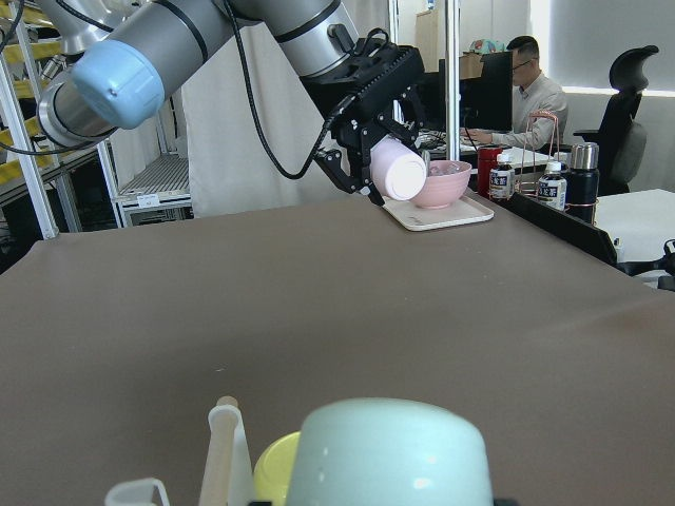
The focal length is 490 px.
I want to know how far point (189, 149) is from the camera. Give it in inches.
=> 74.3 inches
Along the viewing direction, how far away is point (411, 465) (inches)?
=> 4.8 inches
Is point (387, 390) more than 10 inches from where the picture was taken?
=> yes
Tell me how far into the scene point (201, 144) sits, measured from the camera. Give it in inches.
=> 74.1 inches
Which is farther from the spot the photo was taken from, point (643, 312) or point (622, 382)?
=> point (643, 312)
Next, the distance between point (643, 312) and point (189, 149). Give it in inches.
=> 64.5 inches
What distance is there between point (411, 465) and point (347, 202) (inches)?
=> 51.3 inches
